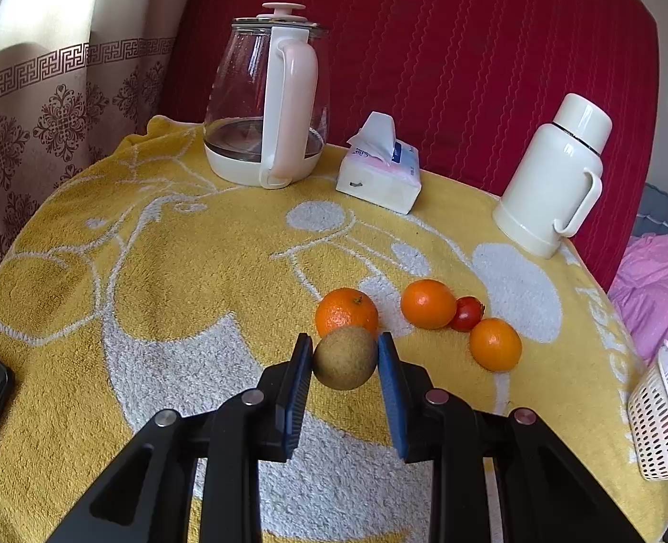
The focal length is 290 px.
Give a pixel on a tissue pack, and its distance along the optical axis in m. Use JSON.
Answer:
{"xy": [381, 171], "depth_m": 0.307}

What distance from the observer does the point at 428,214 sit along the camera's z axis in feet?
1.155

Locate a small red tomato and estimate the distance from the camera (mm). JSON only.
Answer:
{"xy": [468, 312], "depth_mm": 208}

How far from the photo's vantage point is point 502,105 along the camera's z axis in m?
0.618

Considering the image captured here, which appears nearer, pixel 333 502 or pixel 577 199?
pixel 333 502

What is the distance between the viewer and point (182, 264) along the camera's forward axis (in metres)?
0.199

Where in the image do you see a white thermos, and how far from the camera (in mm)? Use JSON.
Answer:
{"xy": [552, 181], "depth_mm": 299}

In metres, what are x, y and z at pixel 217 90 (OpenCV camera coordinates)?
(-0.126, -0.192, 0.253)

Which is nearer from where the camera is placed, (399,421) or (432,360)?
(399,421)

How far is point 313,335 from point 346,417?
5.9 centimetres

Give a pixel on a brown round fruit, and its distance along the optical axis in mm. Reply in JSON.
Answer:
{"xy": [344, 357], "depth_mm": 116}

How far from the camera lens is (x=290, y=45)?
0.187m

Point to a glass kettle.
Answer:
(267,105)

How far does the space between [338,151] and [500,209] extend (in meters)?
0.263

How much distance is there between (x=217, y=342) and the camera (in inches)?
6.59

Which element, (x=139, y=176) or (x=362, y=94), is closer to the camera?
(x=139, y=176)

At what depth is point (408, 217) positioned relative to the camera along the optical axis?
13.02 inches

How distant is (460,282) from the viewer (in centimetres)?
25.8

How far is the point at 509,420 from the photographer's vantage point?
0.065 metres

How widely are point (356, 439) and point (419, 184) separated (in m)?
0.265

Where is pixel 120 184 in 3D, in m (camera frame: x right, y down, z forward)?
(-0.239, -0.095, 0.252)

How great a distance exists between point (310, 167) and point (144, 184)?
19.6 cm
